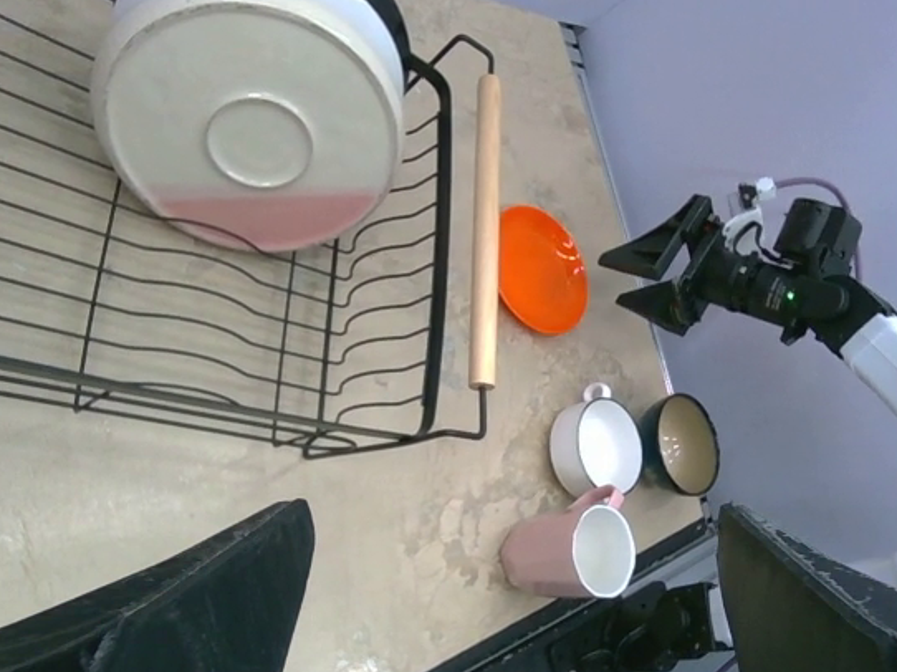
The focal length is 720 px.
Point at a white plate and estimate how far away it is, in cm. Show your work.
Pixel: (247, 81)
Edge pixels: (95, 123), (402, 123)
Size in the image = 402 − 95 = 307 px
Physical size ≈ 20.1 cm
Depth = focal length × physical size / size in the image = 720 × 20.1 / 307 = 47.1 cm
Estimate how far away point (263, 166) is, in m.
0.520
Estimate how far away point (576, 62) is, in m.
1.000
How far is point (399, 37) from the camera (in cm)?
52.4
